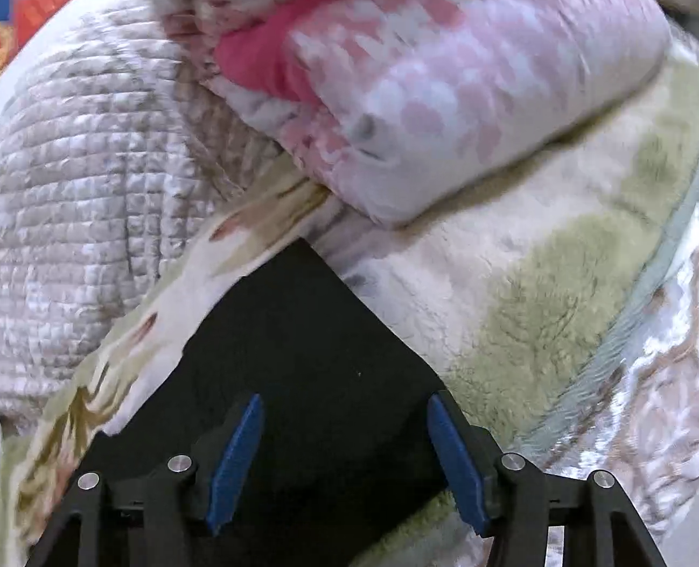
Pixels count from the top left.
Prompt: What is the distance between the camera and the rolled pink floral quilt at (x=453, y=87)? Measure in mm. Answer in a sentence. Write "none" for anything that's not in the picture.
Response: The rolled pink floral quilt at (x=453, y=87) is at a depth of 128 mm.

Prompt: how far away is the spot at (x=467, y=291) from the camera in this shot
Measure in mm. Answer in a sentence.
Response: The picture puts the spot at (x=467, y=291) at a depth of 144 mm.

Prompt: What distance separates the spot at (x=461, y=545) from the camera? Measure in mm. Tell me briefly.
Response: The spot at (x=461, y=545) is at a depth of 93 mm.

